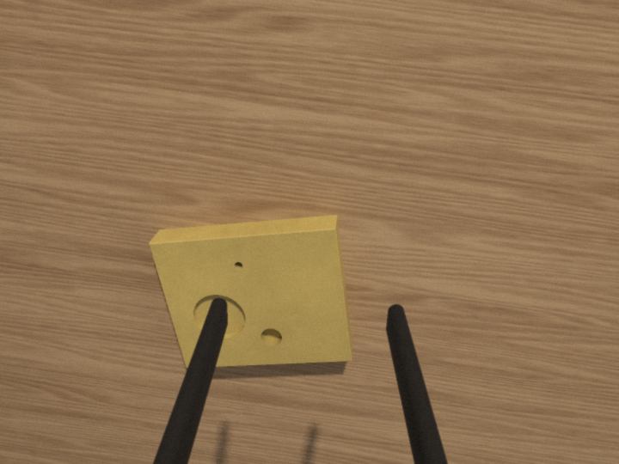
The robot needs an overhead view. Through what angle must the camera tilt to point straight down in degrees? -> 27 deg
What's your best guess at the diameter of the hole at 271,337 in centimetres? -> 1.2 cm
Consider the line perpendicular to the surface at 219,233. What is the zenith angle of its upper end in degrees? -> 89 deg
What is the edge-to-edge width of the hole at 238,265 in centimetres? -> 0.4 cm
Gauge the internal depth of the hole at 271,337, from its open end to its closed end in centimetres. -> 0.7 cm
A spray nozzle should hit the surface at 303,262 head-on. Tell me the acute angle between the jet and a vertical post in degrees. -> 0 deg
